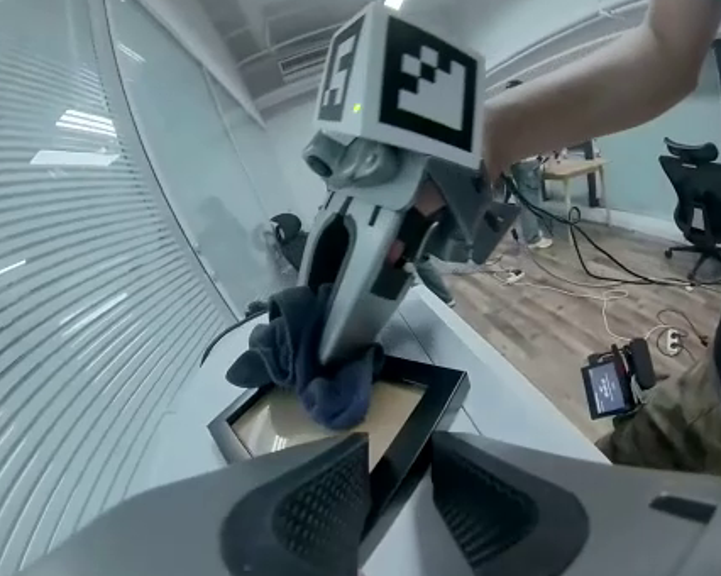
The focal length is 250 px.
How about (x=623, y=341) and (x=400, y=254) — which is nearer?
(x=400, y=254)

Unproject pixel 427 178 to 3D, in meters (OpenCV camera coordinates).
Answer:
(0.028, -0.048, 0.104)

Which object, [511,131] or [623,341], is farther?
[623,341]

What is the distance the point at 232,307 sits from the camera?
81.9 centimetres

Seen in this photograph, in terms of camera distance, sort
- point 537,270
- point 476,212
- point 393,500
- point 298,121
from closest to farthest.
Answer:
point 393,500
point 476,212
point 537,270
point 298,121

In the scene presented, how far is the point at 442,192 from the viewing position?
4.27 inches

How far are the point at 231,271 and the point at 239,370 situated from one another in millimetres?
862

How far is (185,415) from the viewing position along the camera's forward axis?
22.7cm

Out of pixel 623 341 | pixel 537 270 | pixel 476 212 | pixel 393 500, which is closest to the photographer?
pixel 393 500

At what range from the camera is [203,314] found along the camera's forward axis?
667 millimetres

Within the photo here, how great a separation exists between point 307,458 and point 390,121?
0.405 ft

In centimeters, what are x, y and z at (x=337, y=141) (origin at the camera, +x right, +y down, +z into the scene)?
(-1.4, -8.2, 13.4)

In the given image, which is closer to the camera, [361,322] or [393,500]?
[393,500]

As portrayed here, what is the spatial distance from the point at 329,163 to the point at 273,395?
16.0 cm

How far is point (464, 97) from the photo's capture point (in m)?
0.09

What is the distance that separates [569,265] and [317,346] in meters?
2.10

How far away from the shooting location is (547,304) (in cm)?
128.6

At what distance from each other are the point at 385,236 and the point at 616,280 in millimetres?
1928

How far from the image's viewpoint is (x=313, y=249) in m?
0.18

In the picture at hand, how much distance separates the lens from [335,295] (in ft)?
0.46

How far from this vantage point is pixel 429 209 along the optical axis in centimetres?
12.2

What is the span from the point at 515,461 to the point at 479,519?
26 millimetres

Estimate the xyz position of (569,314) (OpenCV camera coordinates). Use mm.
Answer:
(1155, 136, 1133)
